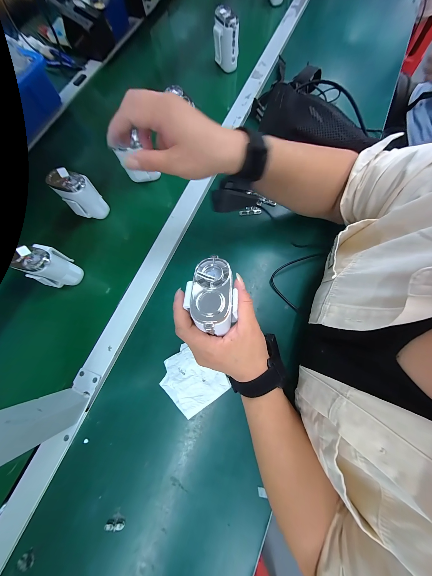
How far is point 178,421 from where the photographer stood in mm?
285

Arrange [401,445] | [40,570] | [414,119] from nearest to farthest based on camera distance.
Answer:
[401,445] → [40,570] → [414,119]

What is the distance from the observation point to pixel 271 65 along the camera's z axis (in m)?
0.480

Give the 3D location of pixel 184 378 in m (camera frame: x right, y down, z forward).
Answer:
(-0.049, 0.142, 0.293)

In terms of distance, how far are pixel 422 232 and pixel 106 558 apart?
0.523 metres

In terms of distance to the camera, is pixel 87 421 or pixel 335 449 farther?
pixel 87 421

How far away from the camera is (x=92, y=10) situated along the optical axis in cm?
47.6

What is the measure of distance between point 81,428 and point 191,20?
1281mm

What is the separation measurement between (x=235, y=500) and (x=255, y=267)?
34.6cm

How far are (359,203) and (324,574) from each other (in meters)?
0.406

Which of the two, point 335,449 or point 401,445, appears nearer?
point 401,445

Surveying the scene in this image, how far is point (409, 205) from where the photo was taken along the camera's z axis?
0.188 meters

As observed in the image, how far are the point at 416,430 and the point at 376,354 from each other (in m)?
0.063

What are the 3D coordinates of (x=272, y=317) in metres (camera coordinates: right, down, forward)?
(0.095, 0.049, 0.317)

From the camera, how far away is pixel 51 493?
10.27 inches

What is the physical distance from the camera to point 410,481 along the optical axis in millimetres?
120

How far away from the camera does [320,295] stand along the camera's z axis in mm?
240

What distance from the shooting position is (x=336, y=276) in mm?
225

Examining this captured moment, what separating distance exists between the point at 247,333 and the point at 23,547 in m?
0.413

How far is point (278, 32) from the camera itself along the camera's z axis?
0.511 m

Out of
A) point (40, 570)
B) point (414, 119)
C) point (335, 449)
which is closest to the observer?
point (335, 449)

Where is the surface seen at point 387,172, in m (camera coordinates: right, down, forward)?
(0.205, -0.137, 0.225)

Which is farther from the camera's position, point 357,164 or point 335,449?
point 357,164
